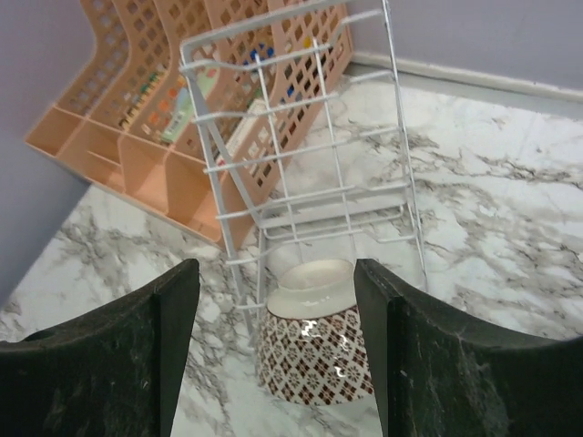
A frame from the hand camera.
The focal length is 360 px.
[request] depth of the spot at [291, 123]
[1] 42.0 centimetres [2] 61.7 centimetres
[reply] 1
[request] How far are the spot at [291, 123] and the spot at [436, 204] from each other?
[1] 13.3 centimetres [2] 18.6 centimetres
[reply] 2
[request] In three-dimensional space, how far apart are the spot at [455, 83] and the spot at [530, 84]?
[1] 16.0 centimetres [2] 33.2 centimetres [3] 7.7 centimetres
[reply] 3
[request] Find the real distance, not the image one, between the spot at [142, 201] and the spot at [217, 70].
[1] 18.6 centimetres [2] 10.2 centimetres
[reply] 1
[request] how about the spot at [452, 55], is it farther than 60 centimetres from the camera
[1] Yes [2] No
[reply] 2
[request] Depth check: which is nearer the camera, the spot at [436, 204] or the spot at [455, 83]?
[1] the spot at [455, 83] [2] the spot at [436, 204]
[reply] 2
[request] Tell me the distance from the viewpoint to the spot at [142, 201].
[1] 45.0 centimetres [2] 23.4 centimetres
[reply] 1
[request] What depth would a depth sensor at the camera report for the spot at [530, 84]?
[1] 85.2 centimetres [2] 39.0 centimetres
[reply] 2
